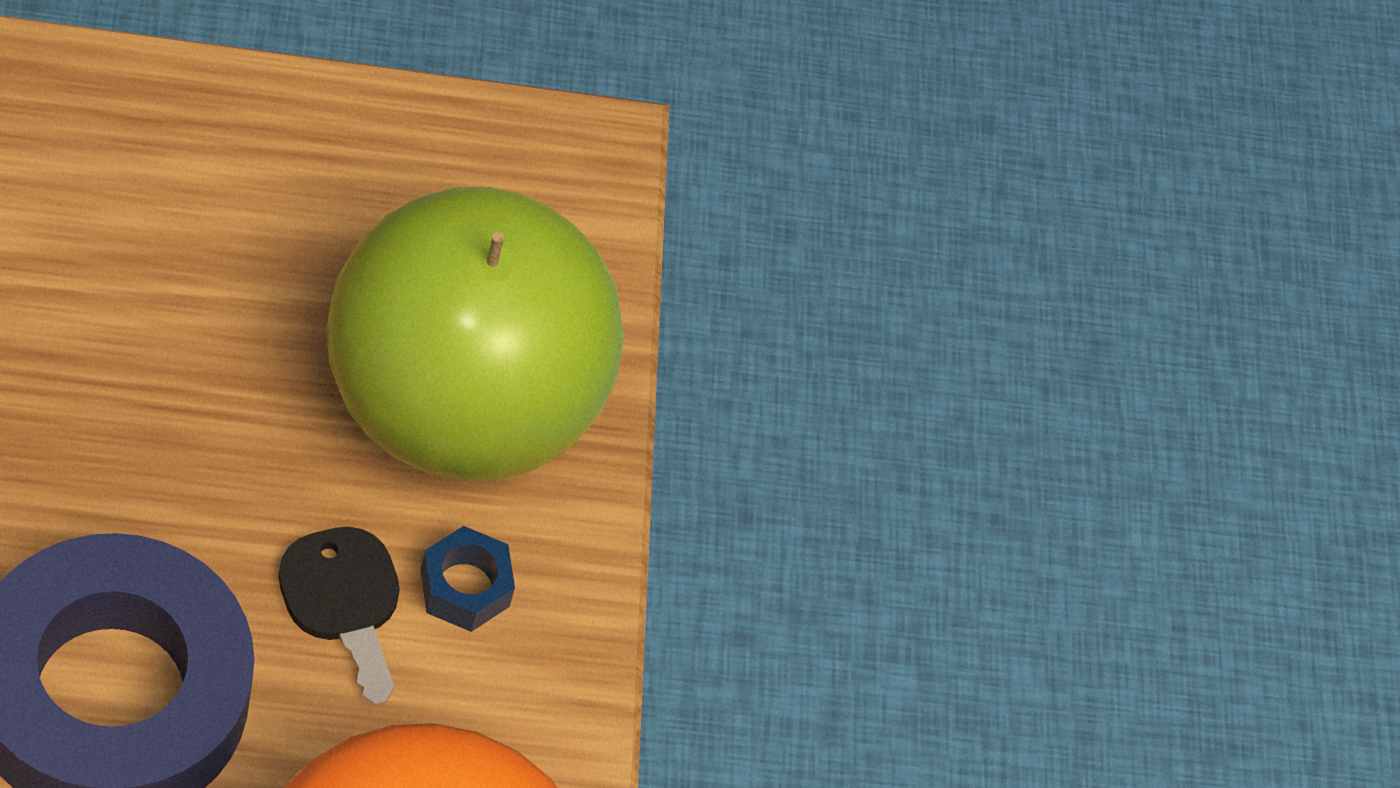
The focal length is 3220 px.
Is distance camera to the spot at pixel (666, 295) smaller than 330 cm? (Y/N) Y
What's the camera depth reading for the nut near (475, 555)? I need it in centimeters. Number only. 73.6
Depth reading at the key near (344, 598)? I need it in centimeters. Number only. 72.7
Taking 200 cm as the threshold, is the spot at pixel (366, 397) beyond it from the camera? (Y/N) N
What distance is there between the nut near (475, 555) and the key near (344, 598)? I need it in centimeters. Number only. 3.2
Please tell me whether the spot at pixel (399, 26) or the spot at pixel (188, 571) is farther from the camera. spot at pixel (399, 26)
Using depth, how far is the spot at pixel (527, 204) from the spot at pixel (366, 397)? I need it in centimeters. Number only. 5.7
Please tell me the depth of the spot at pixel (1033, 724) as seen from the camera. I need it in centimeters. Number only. 174.7
